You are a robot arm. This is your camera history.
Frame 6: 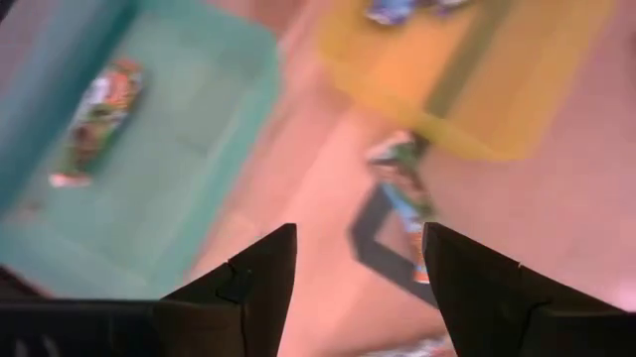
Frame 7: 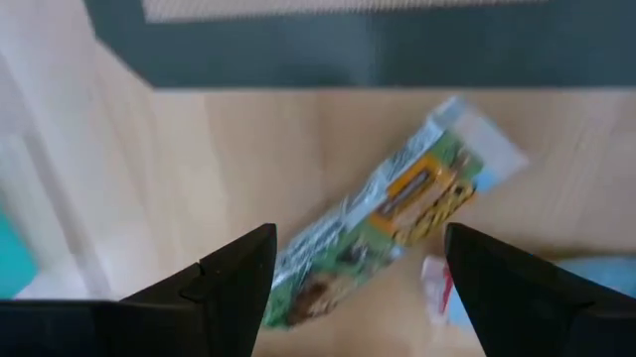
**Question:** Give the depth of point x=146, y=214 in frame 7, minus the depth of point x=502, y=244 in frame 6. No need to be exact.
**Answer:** -143 millimeters.

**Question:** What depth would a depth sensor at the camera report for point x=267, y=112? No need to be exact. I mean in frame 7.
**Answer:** 106 millimeters.

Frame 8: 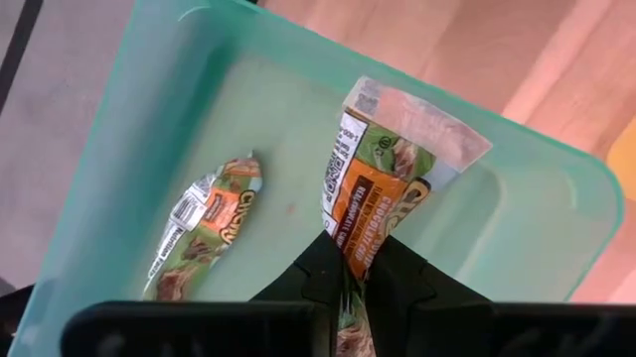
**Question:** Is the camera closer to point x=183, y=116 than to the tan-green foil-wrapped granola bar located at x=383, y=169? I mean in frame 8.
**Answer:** No.

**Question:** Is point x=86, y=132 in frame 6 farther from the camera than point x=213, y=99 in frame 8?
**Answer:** Yes.

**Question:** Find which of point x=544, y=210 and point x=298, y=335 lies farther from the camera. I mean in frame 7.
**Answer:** Point x=298, y=335.

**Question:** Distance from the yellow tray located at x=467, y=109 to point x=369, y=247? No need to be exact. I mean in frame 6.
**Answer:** 153 millimeters.

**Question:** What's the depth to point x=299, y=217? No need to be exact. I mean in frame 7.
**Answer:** 122 millimeters.

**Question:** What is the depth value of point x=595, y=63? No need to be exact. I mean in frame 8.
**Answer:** 134 millimeters.

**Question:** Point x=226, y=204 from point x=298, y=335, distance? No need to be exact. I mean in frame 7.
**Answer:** 74 millimeters.

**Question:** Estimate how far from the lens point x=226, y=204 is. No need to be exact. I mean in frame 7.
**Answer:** 126 millimeters.

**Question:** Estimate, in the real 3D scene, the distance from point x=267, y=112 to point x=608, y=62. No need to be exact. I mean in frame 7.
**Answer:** 96 millimeters.

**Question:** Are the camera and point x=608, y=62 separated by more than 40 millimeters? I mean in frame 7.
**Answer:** Yes.

